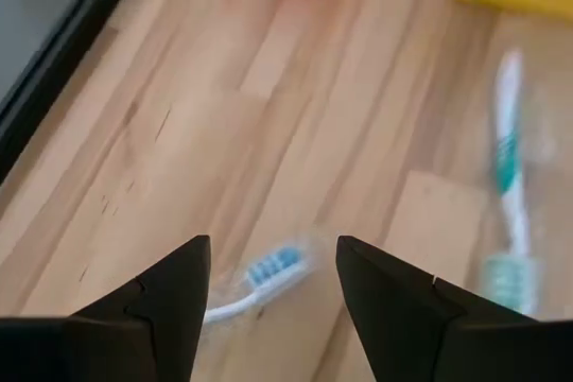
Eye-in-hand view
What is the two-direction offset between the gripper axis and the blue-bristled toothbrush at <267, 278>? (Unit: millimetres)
2 mm right; 51 mm down.
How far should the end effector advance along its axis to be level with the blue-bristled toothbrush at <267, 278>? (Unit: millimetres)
About 64 mm.
